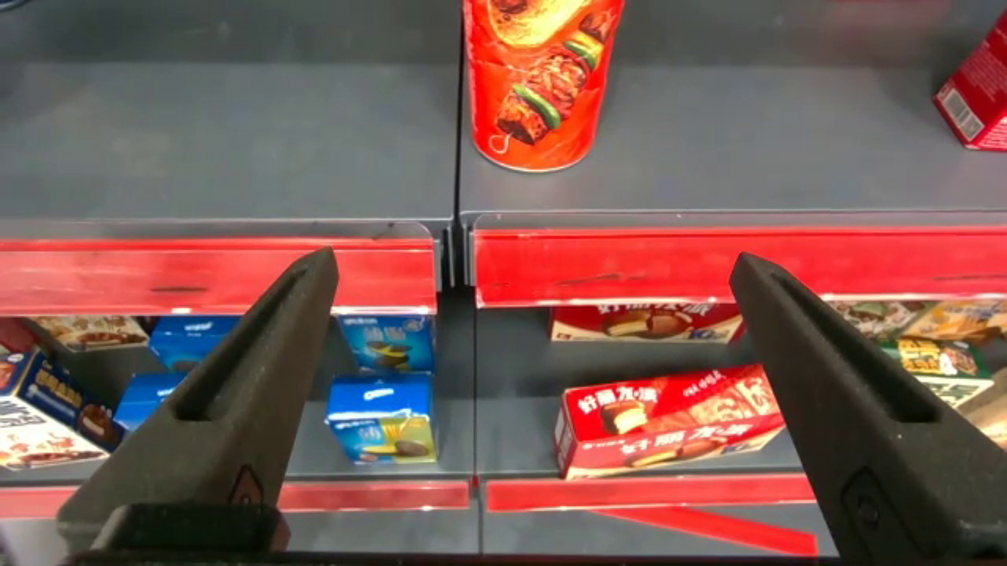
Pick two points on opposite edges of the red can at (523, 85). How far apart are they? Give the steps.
Physical span ≈ 6.3 cm
Endpoints: (469, 85), (604, 85)
Span in pixels = 604 - 469 = 135 px
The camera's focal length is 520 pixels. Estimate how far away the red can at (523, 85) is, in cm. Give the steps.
Depth = focal length · physical span / span in pixels = 520 · 6.3 / 135 = 24.3 cm
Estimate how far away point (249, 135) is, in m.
0.285
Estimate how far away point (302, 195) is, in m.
0.258
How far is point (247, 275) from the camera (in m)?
0.248
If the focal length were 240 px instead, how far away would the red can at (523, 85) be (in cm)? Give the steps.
Depth = focal length · physical span / span in pixels = 240 · 6.3 / 135 = 11.2 cm
